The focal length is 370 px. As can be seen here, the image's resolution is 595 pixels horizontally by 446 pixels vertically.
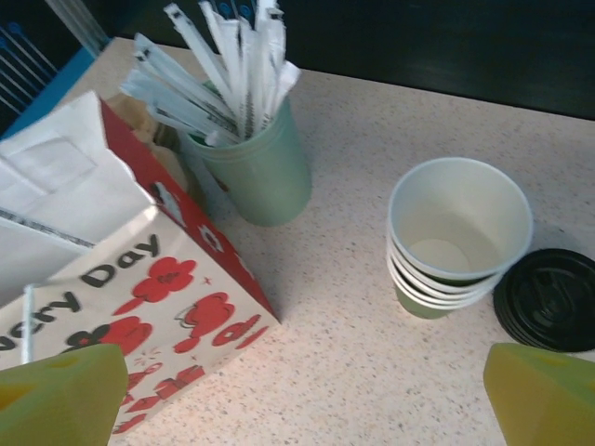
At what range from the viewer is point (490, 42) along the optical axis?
416mm

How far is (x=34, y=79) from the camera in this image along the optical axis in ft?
2.237

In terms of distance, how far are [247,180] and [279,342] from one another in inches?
6.98

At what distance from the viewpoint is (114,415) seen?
0.090 m

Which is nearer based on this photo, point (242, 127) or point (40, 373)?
point (40, 373)

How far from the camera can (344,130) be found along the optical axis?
1.661 ft

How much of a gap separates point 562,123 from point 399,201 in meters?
0.340

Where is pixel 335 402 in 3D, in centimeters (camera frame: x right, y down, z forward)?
(3.6, 17.5, 35.9)

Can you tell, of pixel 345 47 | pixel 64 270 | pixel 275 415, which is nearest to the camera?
pixel 64 270

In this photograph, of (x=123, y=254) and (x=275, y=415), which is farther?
(x=275, y=415)

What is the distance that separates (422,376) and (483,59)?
14.71 inches

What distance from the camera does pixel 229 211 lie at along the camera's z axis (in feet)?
1.585

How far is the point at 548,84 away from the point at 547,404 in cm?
48.0

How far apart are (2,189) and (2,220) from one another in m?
0.030

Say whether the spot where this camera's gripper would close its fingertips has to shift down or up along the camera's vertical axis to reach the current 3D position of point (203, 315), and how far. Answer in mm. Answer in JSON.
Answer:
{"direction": "down", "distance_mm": 34}

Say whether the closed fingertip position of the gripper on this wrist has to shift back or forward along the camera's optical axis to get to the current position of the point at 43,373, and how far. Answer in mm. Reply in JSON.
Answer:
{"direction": "back", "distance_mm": 20}

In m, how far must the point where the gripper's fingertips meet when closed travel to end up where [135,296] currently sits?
0.156

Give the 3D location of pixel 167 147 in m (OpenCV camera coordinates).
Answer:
(-0.166, -0.101, 0.460)

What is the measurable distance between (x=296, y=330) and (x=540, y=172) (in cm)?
34.0

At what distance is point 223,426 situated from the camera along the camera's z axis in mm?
369

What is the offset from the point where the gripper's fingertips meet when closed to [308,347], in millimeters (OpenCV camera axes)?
(9, 95, 295)

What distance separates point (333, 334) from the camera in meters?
0.389

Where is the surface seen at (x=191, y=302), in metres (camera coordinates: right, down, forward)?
(-0.076, 0.053, 0.255)

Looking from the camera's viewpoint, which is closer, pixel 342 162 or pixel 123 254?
pixel 123 254

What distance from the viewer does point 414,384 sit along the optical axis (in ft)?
1.159

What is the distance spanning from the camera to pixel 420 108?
499 millimetres

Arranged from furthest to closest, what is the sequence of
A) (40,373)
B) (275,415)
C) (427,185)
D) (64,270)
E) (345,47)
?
(345,47)
(275,415)
(427,185)
(64,270)
(40,373)
